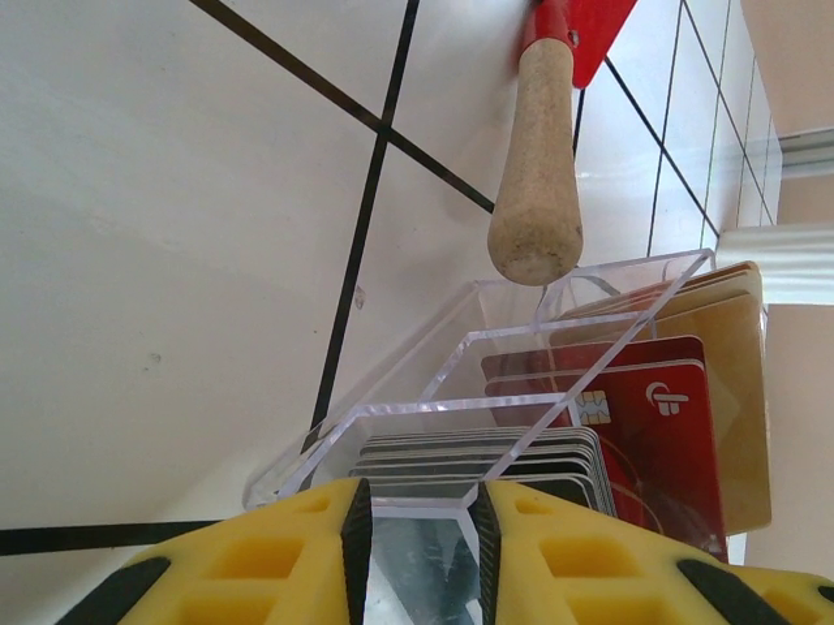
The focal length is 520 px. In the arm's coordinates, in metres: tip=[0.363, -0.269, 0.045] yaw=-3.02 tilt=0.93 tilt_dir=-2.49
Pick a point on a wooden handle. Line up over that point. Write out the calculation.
Wooden handle: at (538, 169)
Going straight down, the gripper lands at: (409, 498)
Error right in the image: about 0.046 m
Error up in the image: about 0.068 m
Image right, in the arm's axes = (cos(yaw), sin(yaw)) = (cos(-3.02), sin(-3.02)) = (-0.993, -0.121)
Image up, in the arm's axes = (-sin(yaw), cos(yaw)) = (0.121, -0.993)
Move = error right * image right + error up * image up = 0.046 * (-0.993, -0.121) + 0.068 * (0.121, -0.993) = (-0.037, -0.073) m
Goal = tip + move = (0.363, -0.269) + (-0.037, -0.073) = (0.326, -0.342) m
Length of the move = sqrt((-0.037)^2 + (-0.073)^2) = 0.082 m
Already lined up (within 0.02 m)? 0.082 >= 0.02, so no
